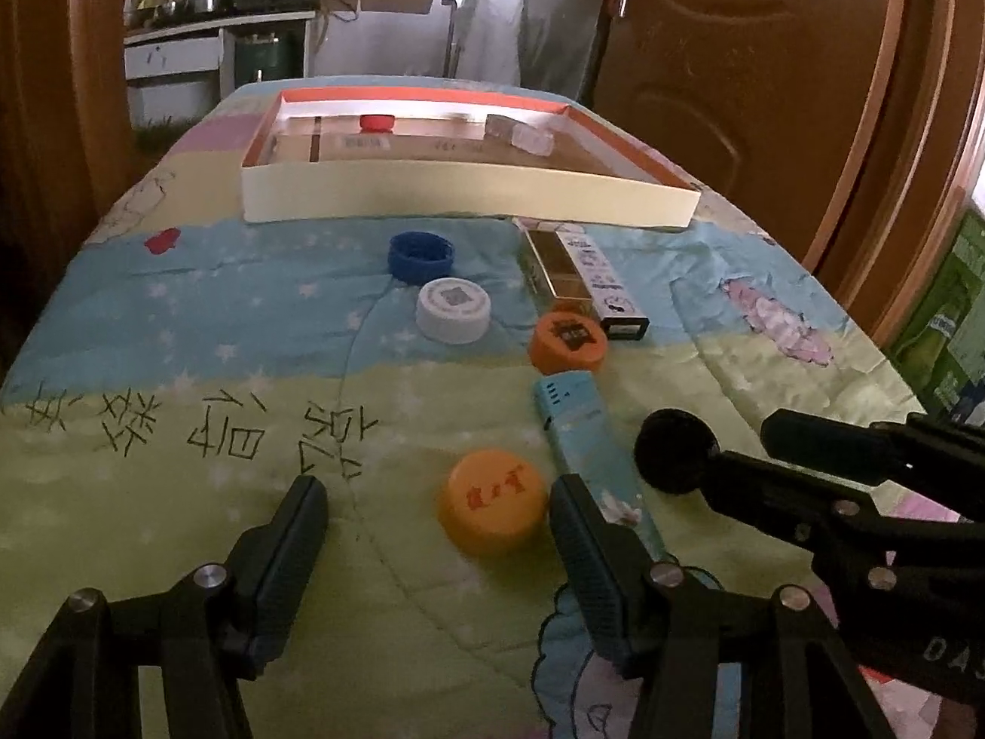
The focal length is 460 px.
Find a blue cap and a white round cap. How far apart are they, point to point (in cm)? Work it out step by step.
Blue cap: pixel (418, 256), depth ~ 21.0 cm
White round cap: pixel (452, 308), depth ~ 17.5 cm
Difference in the image plane ~ 3.2 cm
Depth difference = 21.0 - 17.5 = 3.5 cm
Distance = sqrt(difference in the image plane**2 + depth difference**2) = sqrt(3.2**2 + 3.5**2) = 4.7 cm
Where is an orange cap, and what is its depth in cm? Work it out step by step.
Location: (494, 498)
Opposite edges: (446, 481), (538, 527)
Span in the image = sqrt((538 - 446)**2 + (527 - 481)**2) = 103 px
True span ~ 2.7 cm
Depth = focal length * true span / span in the image = 460 * 2.7 / 103 = 12.1 cm
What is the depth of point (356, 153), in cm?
29.9
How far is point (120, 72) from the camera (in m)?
0.216
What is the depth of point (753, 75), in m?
0.536
